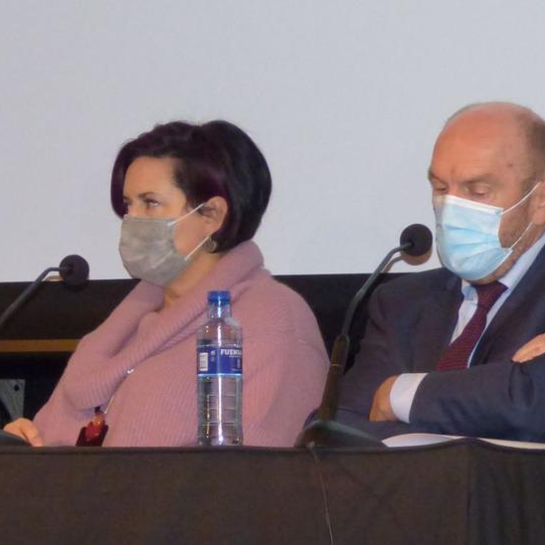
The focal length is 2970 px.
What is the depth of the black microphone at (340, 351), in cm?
363.3
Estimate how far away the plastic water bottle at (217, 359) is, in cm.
492.6
